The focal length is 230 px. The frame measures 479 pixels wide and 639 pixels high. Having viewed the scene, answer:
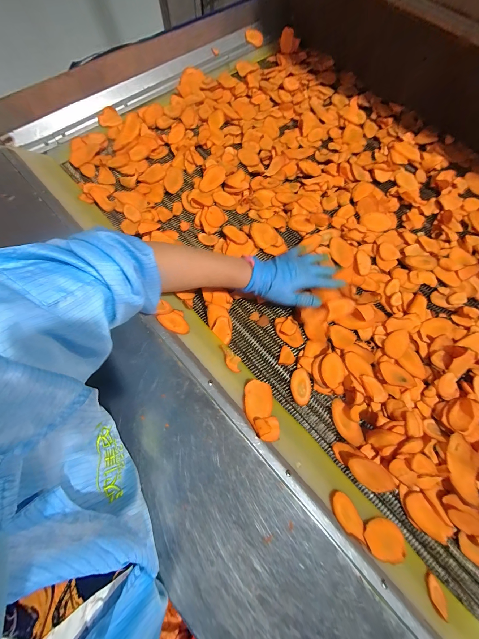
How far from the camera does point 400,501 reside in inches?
14.14

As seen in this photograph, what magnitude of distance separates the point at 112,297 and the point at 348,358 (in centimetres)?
37.1

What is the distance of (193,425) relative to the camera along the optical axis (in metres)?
0.328

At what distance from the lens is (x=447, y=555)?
0.350 meters

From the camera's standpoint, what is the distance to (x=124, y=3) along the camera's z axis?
3.343ft

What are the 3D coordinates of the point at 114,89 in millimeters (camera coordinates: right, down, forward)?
(-297, -547, 548)

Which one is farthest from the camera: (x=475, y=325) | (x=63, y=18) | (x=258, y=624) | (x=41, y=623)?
(x=63, y=18)

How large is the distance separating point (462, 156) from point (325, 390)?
0.686 meters

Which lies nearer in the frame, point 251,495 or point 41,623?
point 41,623

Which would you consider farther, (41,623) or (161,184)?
(161,184)

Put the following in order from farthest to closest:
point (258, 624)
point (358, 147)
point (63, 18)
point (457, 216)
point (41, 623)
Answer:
point (63, 18), point (358, 147), point (457, 216), point (258, 624), point (41, 623)

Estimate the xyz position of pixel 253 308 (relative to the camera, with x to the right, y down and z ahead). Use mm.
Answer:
(26, -22, 439)

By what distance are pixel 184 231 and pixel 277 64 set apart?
63.2cm

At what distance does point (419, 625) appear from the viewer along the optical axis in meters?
0.280

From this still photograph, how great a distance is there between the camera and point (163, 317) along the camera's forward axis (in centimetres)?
37.6

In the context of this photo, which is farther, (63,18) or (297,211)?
(63,18)

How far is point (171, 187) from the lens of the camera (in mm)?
509

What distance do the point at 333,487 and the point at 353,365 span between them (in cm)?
18.4

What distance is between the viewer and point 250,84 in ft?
1.993

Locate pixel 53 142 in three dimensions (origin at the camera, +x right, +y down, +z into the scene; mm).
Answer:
(-426, -403, 527)

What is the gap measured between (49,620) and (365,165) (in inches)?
31.22

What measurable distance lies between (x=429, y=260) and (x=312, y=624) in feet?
1.947

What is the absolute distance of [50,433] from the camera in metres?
0.174
